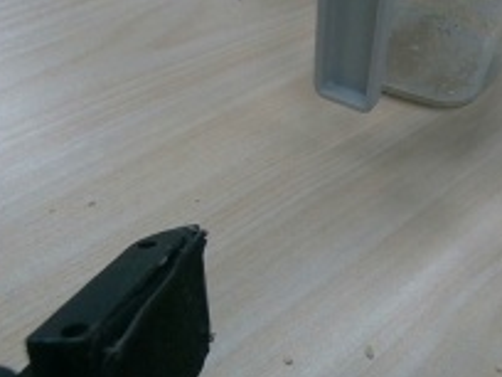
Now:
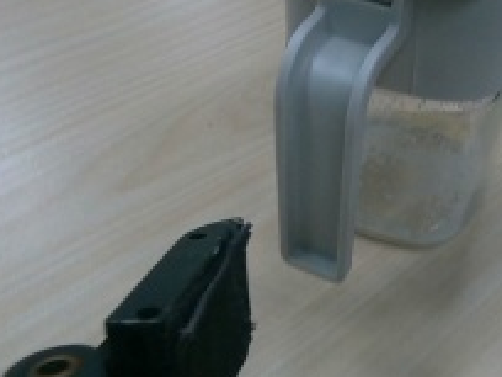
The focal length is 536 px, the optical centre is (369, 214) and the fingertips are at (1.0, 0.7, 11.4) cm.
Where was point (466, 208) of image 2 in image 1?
[485, 73]
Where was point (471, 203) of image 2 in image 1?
[490, 69]
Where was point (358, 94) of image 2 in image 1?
out of view
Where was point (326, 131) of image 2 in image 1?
out of view
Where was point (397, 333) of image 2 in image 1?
[417, 173]
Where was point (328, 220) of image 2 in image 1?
[361, 53]
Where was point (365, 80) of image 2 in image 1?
out of view
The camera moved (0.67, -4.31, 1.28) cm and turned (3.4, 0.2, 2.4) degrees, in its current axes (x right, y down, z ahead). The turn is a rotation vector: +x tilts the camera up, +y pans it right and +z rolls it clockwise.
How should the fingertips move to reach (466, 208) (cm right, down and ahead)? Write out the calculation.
Same point in image 1: (485, 73)
Lens distortion: small
Corrected for the turn = (485, 73) rotated by (-3.4, -0.2, -2.4) degrees = (476, 102)
Parallax in y = 102 − 208 = -106 px
Pixels from centre = 102 − 214 = -112 px
Depth = (focal length × move down − pixels from centre × move ahead) / parallax = (536 × (-4.31) − (-112) × 1.28) / (-106) = (-2310.16 − (-143.36)) / (-106) = -2166.8 / (-106) = 20.4 cm
Right of the camera = (x − centre x) × depth / focal length = (466 − 369) × 20.4 / 536 = 3.7 cm
Down from the camera = (y − centre y) × depth / focal length = (208 − 214) × 20.4 / 536 = -0.2 cm
Offset = (right, down, depth) − fingertips = (3.7, -0.2, 20.4) − (1.0, 0.7, 11.4) = (2.7, -0.9, 9.0) cm
Would closing now pinch that exact spot? no
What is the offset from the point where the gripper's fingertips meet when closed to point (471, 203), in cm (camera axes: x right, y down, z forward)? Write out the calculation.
Same point in image 1: (490, 69)
Lens distortion: small
Corrected for the turn = (490, 69) rotated by (-3.4, -0.2, -2.4) degrees = (481, 98)
Parallax in y = 98 − 203 = -105 px
Pixels from centre = 98 − 214 = -116 px
Depth = (focal length × move down − pixels from centre × move ahead) / parallax = (536 × (-4.31) − (-116) × 1.28) / (-105) = (-2310.16 − (-148.48)) / (-105) = -2161.68 / (-105) = 20.6 cm
Right of the camera = (x − centre x) × depth / focal length = (471 − 369) × 20.6 / 536 = 3.9 cm
Down from the camera = (y − centre y) × depth / focal length = (203 − 214) × 20.6 / 536 = -0.4 cm
Offset = (right, down, depth) − fingertips = (3.9, -0.4, 20.6) − (1.0, 0.7, 11.4) = (2.9, -1.1, 9.2) cm
Would closing now pinch that exact spot? no
